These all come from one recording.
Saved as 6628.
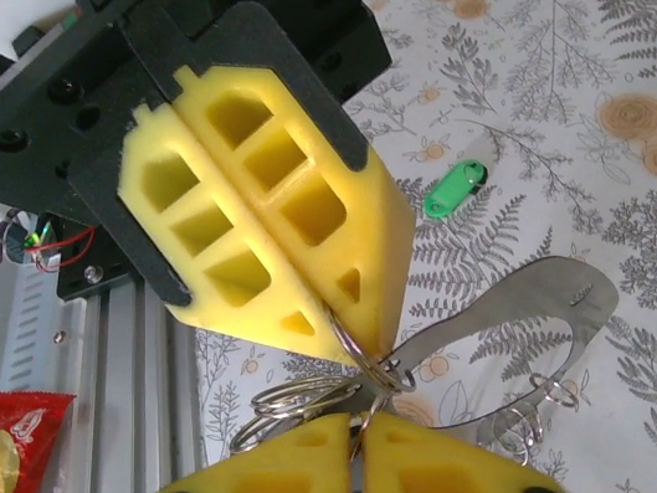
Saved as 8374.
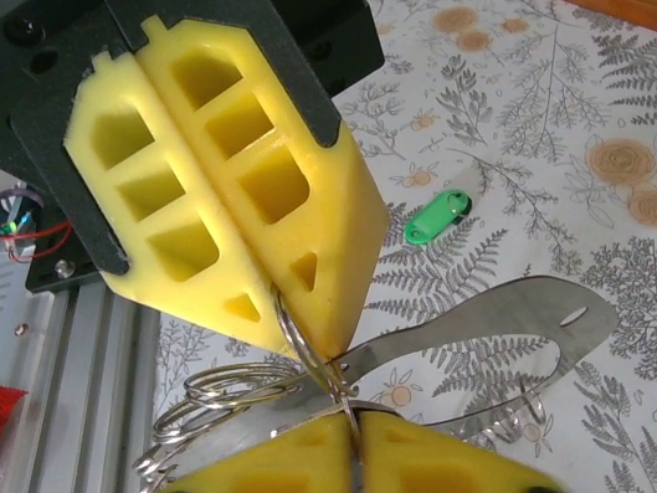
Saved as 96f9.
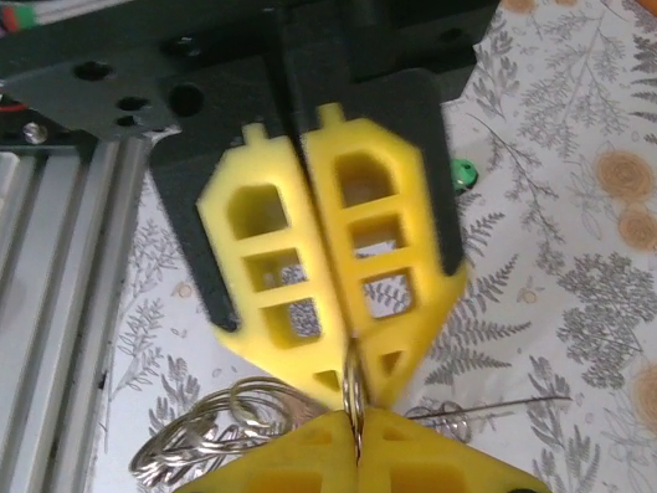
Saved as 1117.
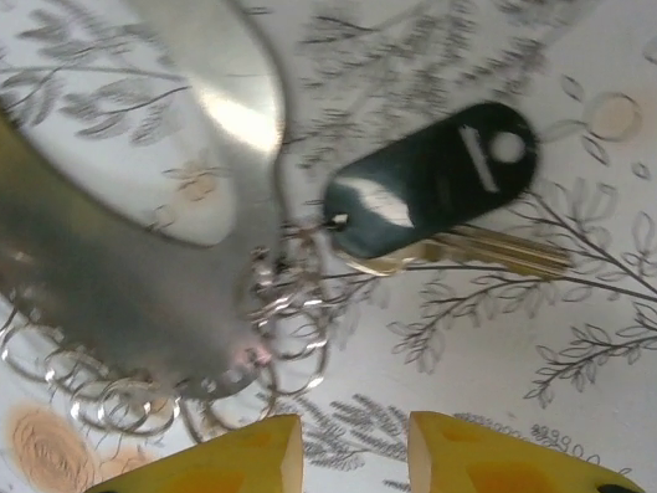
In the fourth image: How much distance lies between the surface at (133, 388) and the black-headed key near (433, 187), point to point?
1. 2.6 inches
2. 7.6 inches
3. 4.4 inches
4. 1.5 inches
3
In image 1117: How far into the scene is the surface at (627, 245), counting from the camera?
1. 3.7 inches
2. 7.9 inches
1
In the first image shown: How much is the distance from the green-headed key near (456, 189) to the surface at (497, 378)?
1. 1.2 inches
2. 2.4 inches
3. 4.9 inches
3
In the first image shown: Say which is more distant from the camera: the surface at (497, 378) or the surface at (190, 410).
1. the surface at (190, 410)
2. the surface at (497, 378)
1
